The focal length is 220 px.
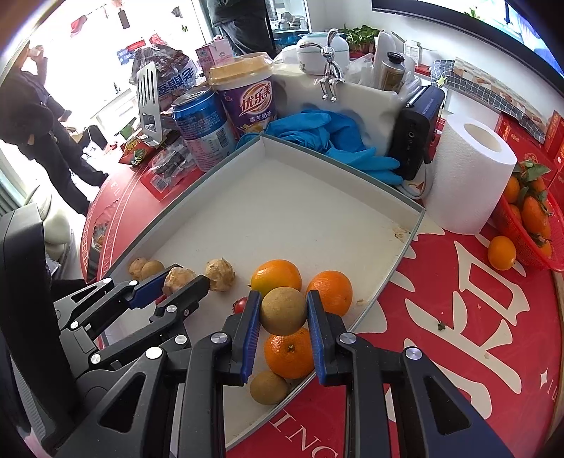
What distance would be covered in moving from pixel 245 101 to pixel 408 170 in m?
0.20

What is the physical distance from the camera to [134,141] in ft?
1.12

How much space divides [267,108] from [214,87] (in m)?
0.07

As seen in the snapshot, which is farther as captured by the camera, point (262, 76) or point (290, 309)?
point (262, 76)

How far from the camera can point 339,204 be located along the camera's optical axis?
0.21 m

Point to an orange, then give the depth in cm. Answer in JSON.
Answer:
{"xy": [289, 356], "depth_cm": 12.1}

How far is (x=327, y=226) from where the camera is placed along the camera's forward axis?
20.3cm

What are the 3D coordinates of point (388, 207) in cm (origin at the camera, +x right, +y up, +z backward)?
(9.8, 3.2, -18.6)

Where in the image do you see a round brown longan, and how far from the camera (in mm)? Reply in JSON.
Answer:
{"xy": [283, 311], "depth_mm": 104}

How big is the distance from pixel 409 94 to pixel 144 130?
17.00 inches

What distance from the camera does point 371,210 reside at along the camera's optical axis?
0.668ft

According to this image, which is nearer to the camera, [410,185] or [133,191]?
[410,185]

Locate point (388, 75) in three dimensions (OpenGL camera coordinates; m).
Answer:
(0.099, 0.158, -0.145)

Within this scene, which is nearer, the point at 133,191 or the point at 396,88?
the point at 396,88

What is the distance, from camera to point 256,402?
131 millimetres

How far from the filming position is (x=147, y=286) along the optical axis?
0.457 ft

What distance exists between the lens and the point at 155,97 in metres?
0.21

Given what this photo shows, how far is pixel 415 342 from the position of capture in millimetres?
136

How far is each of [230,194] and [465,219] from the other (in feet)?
0.85
